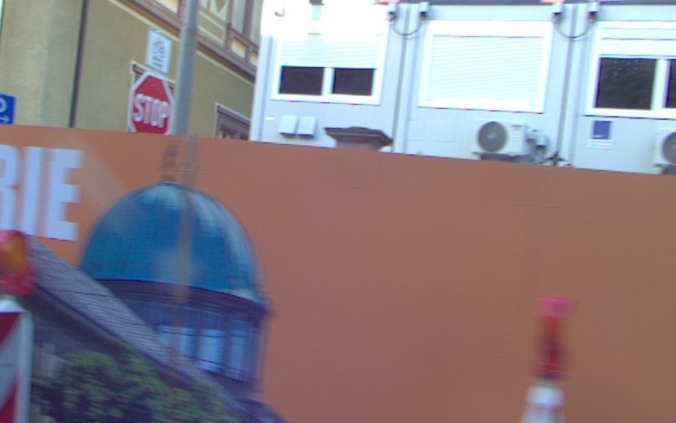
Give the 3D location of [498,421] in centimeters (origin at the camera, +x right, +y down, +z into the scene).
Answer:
(63, 81, 321)

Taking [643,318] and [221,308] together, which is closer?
[643,318]

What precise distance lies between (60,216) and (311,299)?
129cm

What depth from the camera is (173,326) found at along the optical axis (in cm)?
354

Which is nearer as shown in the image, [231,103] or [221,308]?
[221,308]

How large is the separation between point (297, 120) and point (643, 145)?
520 cm

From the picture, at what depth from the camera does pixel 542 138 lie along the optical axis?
478 inches

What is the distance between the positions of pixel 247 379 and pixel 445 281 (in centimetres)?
94

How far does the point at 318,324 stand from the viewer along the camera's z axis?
3389 millimetres

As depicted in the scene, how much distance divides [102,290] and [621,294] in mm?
2216

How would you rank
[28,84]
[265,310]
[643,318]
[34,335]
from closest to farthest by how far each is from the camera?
[643,318] < [265,310] < [34,335] < [28,84]

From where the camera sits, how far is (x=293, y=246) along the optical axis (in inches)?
136

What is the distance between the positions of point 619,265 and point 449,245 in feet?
2.08

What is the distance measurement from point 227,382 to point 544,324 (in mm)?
1358

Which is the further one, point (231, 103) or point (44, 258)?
point (231, 103)

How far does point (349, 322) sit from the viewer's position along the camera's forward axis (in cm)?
337

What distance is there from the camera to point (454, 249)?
3.28 meters

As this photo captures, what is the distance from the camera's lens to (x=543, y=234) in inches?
128

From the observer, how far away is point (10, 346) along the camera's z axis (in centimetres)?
354

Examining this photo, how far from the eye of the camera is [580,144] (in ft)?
39.5

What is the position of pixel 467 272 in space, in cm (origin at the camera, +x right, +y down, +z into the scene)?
(51, 24, 327)

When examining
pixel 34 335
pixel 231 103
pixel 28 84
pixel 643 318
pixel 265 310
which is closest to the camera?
pixel 643 318

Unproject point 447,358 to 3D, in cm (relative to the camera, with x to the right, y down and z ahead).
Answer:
(44, 58, 329)
